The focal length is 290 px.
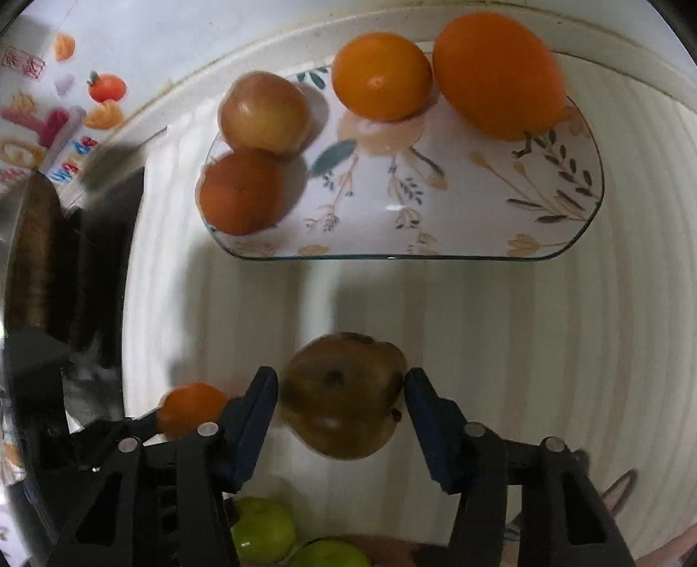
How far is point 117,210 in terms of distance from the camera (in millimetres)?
288

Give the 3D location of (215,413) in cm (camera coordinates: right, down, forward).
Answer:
(-8.5, 8.2, 15.5)

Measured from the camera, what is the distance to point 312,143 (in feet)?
0.626

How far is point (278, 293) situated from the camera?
18.8 cm

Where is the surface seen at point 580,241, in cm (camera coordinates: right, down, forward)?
(14.3, -2.9, 13.2)

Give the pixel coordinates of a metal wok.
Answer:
(13, 264)

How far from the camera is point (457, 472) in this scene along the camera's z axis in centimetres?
6.2

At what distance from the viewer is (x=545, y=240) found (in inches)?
4.79

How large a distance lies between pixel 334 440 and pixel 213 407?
9.9cm

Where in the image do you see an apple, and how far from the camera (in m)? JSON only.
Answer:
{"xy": [263, 113], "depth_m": 0.145}

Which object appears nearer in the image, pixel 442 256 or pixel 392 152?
pixel 442 256

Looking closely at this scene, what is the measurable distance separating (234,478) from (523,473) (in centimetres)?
8.5

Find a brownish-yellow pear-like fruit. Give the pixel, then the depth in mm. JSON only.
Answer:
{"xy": [342, 396], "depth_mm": 104}

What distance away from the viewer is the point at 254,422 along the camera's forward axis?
3.28 inches

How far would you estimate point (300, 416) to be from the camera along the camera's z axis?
108 mm

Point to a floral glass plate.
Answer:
(458, 208)

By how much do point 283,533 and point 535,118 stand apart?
0.284 metres

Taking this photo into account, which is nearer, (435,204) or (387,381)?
(387,381)

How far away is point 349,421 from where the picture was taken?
0.102 m

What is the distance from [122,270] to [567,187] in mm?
418

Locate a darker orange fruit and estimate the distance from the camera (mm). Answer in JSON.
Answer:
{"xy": [240, 192], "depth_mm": 151}
